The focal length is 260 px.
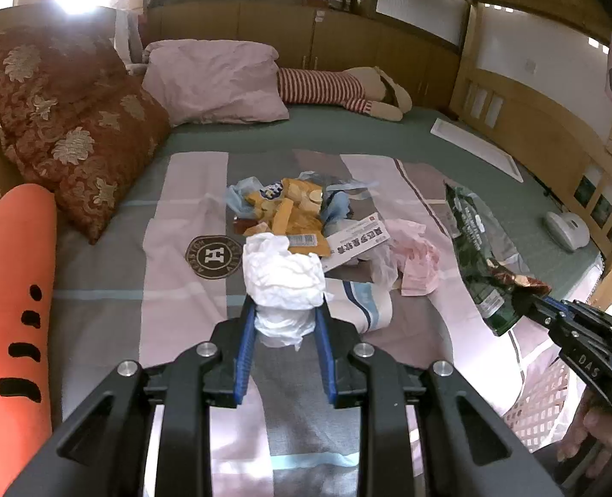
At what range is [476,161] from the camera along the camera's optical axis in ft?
2.797

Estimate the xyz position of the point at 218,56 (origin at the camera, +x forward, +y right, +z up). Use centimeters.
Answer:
(69.2, -28.7, 65.8)

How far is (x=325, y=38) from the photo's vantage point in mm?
1021

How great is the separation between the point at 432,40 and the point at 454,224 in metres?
1.675

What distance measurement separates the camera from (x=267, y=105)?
2.388ft

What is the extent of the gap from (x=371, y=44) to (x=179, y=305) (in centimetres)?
150.7

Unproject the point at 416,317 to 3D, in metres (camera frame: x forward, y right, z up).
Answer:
(0.328, 0.150, -0.094)

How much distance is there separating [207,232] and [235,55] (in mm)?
745

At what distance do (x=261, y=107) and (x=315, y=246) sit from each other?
60.0 cm

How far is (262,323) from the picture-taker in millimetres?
107

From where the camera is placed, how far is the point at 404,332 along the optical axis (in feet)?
1.016

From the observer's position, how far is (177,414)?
0.153 feet

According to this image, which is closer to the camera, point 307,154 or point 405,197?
point 405,197

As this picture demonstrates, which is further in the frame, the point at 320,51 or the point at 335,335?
the point at 320,51

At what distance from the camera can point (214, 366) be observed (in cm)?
6.9

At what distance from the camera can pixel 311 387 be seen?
0.810 ft

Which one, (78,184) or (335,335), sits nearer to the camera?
(335,335)

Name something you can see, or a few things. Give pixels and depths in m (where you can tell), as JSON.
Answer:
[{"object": "crumpled white tissue wad", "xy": [281, 272], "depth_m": 0.109}, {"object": "pink mesh basket", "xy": [539, 405]}, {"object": "striped plush toy", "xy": [337, 90], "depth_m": 0.928}, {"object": "white printed box", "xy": [356, 240], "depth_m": 0.316}, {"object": "red patterned cushion", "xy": [67, 127]}, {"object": "pink pillow", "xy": [212, 79], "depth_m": 0.657}]
